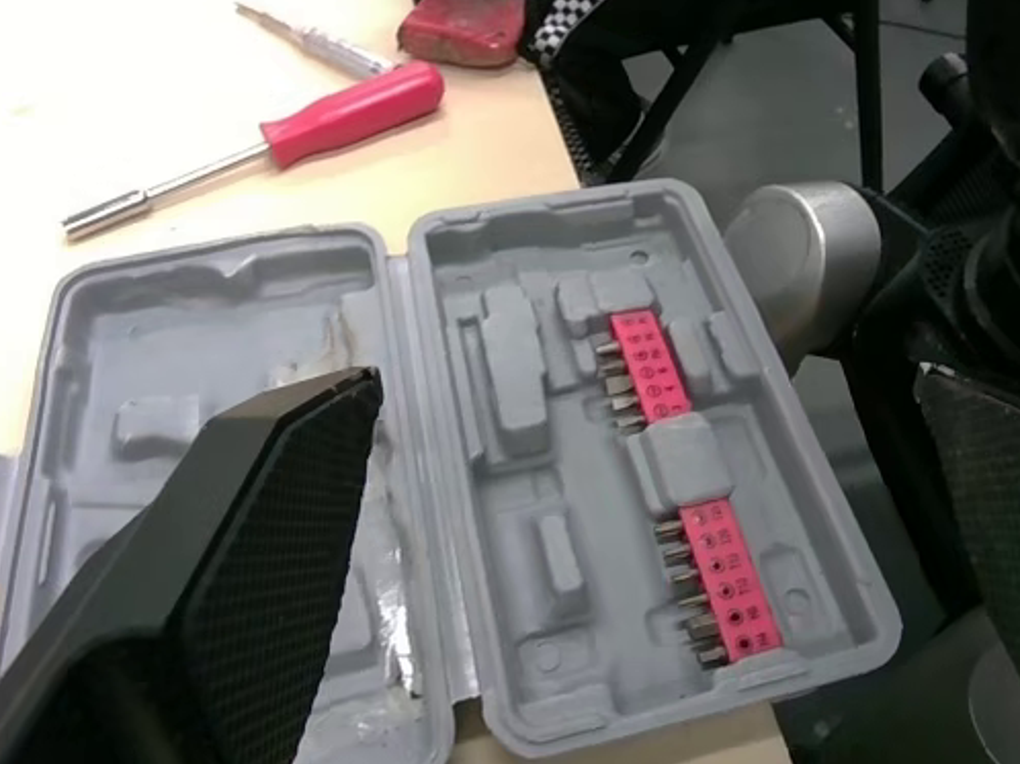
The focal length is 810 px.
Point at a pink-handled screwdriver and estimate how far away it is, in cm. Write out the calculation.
Pixel: (402, 95)
Opposite edges: (67, 231), (441, 79)
Size in the image = sqrt((441 - 67)^2 + (231 - 79)^2) = 404 px
Real size ≈ 17.2 cm
Depth = focal length * real size / size in the image = 810 * 17.2 / 404 = 34.5 cm
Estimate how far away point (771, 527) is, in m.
0.252
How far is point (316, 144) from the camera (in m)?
0.363
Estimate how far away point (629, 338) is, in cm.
29.2
